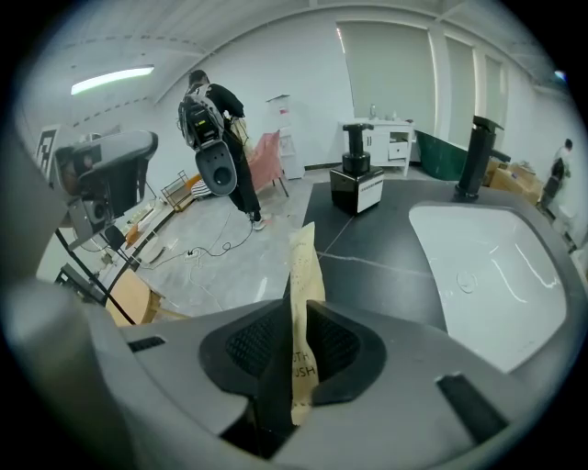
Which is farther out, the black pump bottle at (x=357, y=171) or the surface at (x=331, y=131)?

The surface at (x=331, y=131)

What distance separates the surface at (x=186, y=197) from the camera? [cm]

301.5 cm

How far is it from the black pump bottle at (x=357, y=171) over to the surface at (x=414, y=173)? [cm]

259.8 cm

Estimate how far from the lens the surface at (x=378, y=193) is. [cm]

21.8 cm

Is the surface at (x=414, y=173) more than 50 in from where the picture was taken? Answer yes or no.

Yes

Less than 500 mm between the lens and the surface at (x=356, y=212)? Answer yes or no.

Yes

